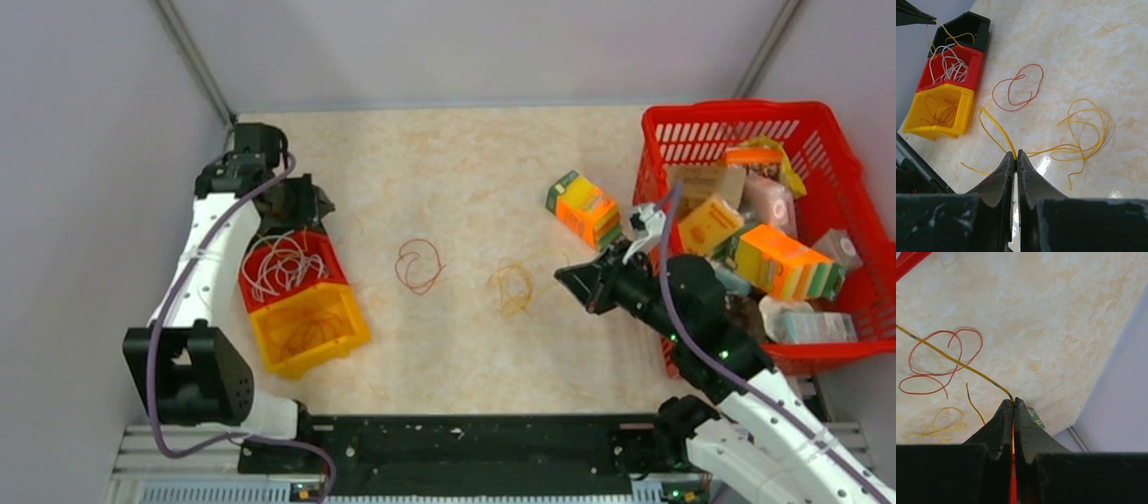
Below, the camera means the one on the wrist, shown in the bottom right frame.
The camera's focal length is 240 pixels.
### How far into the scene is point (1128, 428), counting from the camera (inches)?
Approx. 28.8 inches.

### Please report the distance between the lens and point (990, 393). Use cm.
Approx. 48.3 centimetres.

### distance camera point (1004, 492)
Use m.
Approx. 0.062 metres.

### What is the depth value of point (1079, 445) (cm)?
Approx. 102.4 centimetres.

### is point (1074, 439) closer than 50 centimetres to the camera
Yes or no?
No.

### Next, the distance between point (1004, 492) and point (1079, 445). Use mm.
Approx. 1026 millimetres.

